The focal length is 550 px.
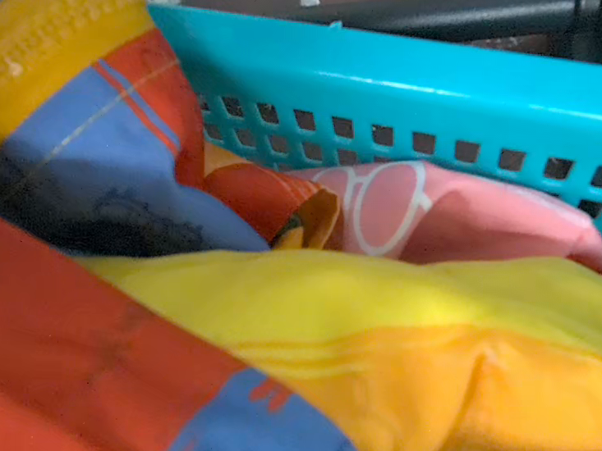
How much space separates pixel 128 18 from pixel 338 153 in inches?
2.46

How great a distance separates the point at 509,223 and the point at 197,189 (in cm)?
7.3

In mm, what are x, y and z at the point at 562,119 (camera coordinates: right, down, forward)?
(55, -21, 115)

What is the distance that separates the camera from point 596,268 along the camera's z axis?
13.2 cm

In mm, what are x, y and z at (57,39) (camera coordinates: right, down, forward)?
(-46, -33, 105)

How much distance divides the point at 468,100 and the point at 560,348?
0.06 metres

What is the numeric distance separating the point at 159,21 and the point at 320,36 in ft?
0.14

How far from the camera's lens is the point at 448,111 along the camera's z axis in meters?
0.12

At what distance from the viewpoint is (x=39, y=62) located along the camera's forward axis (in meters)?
0.10

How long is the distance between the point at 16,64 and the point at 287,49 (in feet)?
0.19

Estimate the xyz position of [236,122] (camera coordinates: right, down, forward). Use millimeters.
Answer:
(-18, -27, 154)

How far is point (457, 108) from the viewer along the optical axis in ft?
0.40

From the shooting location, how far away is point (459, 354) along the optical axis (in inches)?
3.18

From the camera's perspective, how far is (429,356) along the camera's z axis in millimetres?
80

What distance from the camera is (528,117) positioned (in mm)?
118

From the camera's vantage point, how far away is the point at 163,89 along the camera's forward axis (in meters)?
0.12

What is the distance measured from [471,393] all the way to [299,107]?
0.264 feet

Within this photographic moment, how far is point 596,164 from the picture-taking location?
12.2 cm
